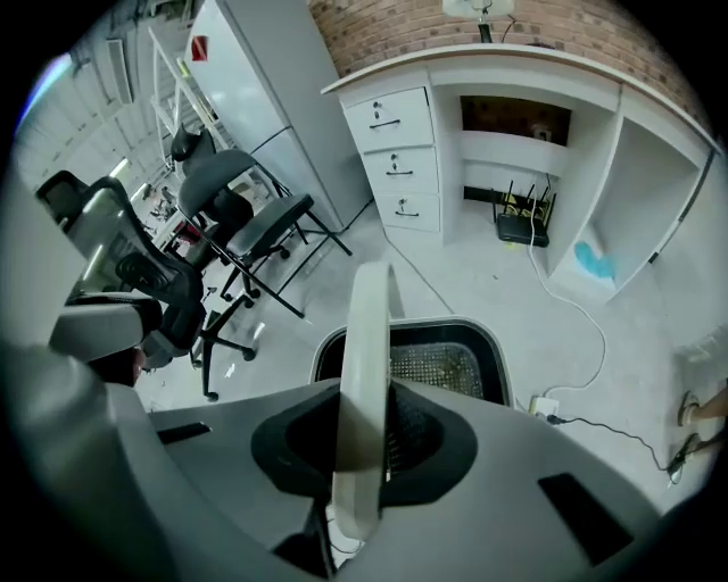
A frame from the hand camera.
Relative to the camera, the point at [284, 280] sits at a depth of 40.9 inches.
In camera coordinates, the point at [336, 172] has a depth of 34.2 inches.
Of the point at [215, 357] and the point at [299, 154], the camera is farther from the point at [215, 357].
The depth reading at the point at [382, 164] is 23.0 inches.
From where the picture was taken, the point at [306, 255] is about 43.6 inches away.
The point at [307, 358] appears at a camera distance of 27.3 inches.
